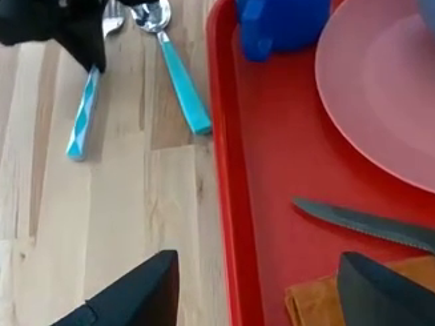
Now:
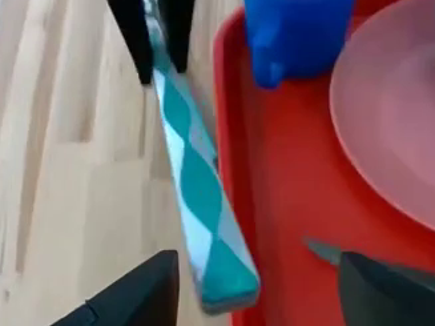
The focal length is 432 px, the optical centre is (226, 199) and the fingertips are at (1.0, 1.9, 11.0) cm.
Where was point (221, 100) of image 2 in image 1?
[215, 78]
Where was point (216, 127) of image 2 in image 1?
[208, 98]
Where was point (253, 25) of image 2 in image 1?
[242, 4]
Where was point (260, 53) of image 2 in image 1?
[249, 29]
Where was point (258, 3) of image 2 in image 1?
out of view
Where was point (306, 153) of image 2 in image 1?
[293, 119]
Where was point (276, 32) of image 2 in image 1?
[263, 8]
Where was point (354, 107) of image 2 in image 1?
[338, 77]
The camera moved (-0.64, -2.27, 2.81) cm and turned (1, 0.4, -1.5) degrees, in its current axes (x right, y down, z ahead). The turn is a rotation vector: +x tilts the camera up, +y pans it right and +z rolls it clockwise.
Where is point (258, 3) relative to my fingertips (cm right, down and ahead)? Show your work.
Same point in image 1: out of view, so can't triangulate
Depth ≈ 30.6 cm
Right of the camera = (x - centre x) · depth / focal length = (258 - 226) · 30.6 / 432 = 2.3 cm
Down from the camera = (y - centre y) · depth / focal length = (3 - 199) · 30.6 / 432 = -13.9 cm
Offset = (right, down, depth) - fingertips = (2.3, -13.9, 30.6) - (1.0, 1.9, 11.0) = (1.3, -15.8, 19.6) cm
Between the fingers? no
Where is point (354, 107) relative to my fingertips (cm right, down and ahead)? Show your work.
Same point in image 1: (338, 77)
Lens distortion: small
Without the rotation = (338, 77) rotated by (-1, -0.4, 1.5) degrees = (337, 88)
Disparity in y = 88 - 107 = -19 px
Pixels from centre = 88 - 199 = -111 px
Depth = (focal length · move down - pixels from centre · move ahead) / disparity = (432 · (-2.27) - (-111) · 2.81) / (-19) = (-980.64 - (-311.91)) / (-19) = -668.73 / (-19) = 35.2 cm
Right of the camera = (x - centre x) · depth / focal length = (354 - 226) · 35.2 / 432 = 10.4 cm
Down from the camera = (y - centre y) · depth / focal length = (107 - 199) · 35.2 / 432 = -7.5 cm
Offset = (right, down, depth) - fingertips = (10.4, -7.5, 35.2) - (1.0, 1.9, 11.0) = (9.4, -9.4, 24.2) cm
Between the fingers? no
